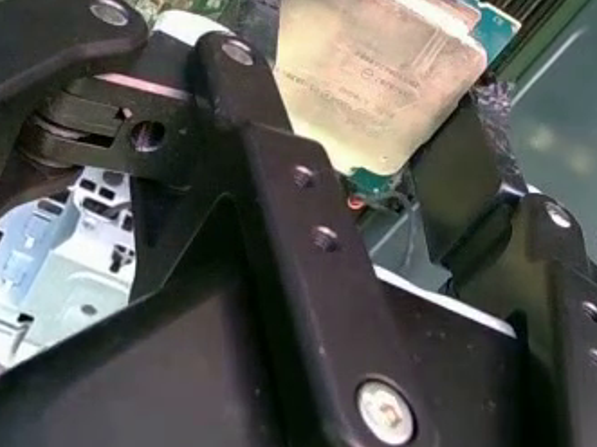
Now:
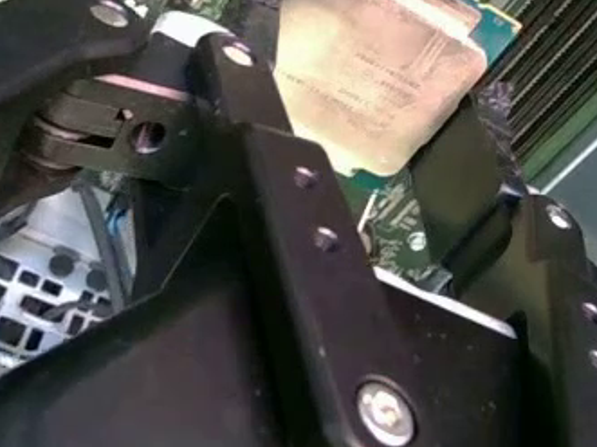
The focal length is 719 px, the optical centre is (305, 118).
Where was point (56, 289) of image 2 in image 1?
[111, 194]
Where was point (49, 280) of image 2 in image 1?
[105, 187]
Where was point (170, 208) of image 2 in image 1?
on the gripper
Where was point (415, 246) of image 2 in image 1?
hidden
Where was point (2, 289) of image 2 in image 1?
[67, 191]
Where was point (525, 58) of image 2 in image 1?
out of view
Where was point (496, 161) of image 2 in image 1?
on the gripper
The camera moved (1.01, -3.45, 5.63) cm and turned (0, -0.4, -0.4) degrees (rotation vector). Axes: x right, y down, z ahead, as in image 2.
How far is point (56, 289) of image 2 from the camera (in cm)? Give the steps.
In image 1: (111, 194)
Lens distortion: small
Without the rotation = (111, 194) rotated by (0, 0.4, 0.4) degrees = (116, 193)
Parallax in y = 193 - 289 = -96 px
Pixels from centre = 193 - 118 = 75 px
Depth = (focal length * move down - pixels from centre * move ahead) / parallax = (719 * (-3.45) - 75 * 5.63) / (-96) = (-2480.55 - 422.25) / (-96) = -2902.8 / (-96) = 30.2 cm
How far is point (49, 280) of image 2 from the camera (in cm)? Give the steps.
In image 1: (105, 187)
Lens distortion: small
Without the rotation = (105, 187) rotated by (0, 0.4, 0.4) degrees = (110, 185)
Parallax in y = 185 - 280 = -95 px
Pixels from centre = 185 - 118 = 67 px
Depth = (focal length * move down - pixels from centre * move ahead) / parallax = (719 * (-3.45) - 67 * 5.63) / (-95) = (-2480.55 - 377.21) / (-95) = -2857.76 / (-95) = 30.1 cm
